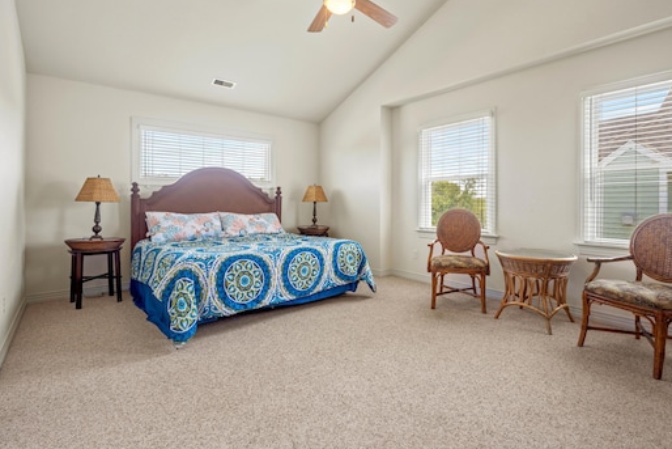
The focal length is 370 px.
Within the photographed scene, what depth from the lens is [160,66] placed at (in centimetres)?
423

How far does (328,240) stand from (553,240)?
234 cm

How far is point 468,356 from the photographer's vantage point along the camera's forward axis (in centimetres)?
254

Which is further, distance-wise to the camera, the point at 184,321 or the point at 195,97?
the point at 195,97

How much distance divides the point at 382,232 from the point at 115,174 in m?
3.46

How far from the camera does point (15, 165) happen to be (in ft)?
10.7

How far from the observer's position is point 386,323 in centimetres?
326

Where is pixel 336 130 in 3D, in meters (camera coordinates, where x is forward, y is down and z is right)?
(5.86, -1.53, 0.02)

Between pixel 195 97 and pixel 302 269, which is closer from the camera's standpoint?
pixel 302 269

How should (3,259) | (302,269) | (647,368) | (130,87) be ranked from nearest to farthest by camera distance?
(647,368)
(3,259)
(302,269)
(130,87)

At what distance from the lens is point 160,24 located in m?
3.67

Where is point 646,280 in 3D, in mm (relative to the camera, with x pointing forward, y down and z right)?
(2968, 472, 2622)

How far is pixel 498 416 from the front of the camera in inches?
71.8

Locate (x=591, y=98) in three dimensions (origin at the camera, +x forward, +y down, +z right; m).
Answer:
(3.23, -1.17, 2.38)

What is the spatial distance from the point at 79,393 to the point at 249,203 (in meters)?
3.43

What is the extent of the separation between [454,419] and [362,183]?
3928mm

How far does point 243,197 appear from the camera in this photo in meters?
5.30

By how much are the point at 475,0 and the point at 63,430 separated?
4.91m

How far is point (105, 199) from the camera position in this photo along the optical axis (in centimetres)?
401

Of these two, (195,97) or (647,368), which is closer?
(647,368)

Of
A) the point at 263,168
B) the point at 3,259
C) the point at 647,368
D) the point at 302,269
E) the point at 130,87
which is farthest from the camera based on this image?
the point at 263,168

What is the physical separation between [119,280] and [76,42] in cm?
245

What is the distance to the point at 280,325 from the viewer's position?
3285mm
